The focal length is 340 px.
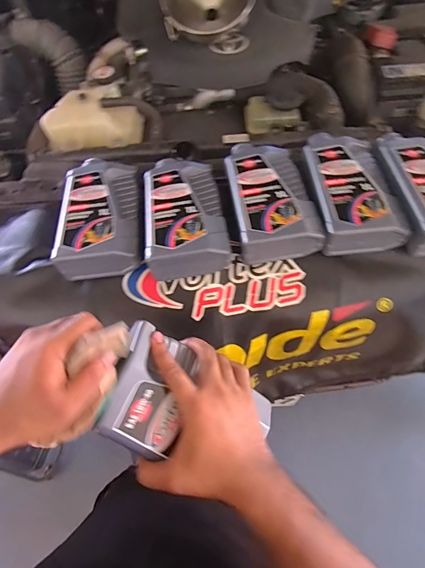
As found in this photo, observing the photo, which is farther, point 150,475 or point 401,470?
point 401,470

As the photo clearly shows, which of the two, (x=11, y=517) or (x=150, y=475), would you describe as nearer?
(x=150, y=475)

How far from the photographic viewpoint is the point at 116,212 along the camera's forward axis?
51.5 cm

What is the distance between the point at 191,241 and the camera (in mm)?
477

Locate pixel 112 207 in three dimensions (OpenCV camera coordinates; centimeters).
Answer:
(-15.3, -11.7, 51.6)

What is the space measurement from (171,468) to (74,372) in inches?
4.93

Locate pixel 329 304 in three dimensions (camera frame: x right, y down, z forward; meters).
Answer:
(0.176, 0.030, 0.520)

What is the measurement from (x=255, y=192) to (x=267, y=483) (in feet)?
1.224

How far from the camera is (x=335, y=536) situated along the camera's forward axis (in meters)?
0.323

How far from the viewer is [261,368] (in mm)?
622

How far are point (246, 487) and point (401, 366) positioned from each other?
0.517m

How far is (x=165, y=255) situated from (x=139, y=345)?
0.162 metres

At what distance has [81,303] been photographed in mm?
558

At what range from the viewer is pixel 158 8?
64.0 cm

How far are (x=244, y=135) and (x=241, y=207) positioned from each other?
0.217m

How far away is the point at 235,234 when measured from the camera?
1.655ft

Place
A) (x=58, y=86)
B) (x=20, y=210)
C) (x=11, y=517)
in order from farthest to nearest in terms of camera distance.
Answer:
1. (x=11, y=517)
2. (x=58, y=86)
3. (x=20, y=210)

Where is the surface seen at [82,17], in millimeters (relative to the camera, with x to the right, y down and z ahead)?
(-487, -993, 1215)

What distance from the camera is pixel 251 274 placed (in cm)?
51.3

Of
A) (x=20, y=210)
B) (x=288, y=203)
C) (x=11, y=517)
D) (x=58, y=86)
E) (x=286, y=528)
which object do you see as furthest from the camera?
(x=11, y=517)

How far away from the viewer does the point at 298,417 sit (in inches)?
67.82

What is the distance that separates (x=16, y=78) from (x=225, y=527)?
929mm
